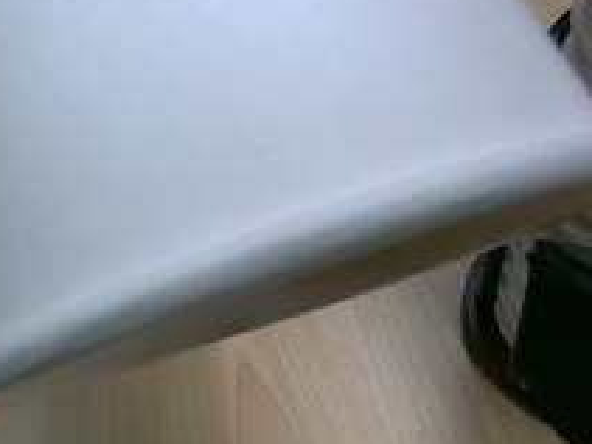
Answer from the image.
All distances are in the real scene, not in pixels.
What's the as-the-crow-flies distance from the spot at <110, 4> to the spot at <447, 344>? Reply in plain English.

A string stretched from the spot at <110, 4> to the spot at <447, 344> would measure 23.9 centimeters.

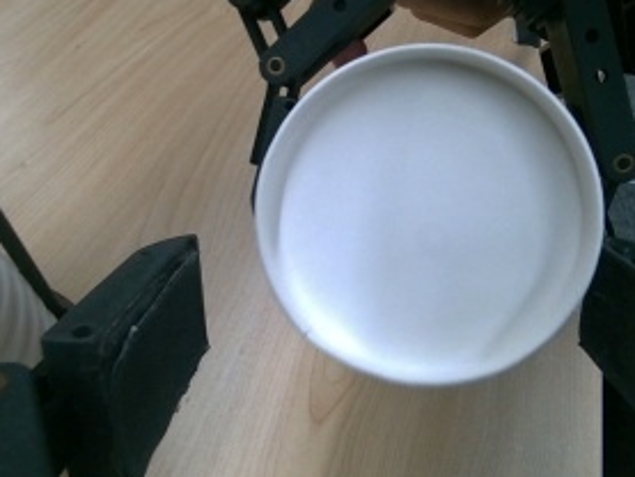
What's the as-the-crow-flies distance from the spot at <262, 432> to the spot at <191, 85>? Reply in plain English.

A string stretched from the spot at <262, 432> to the spot at <191, 85> would measure 24.0 centimeters.

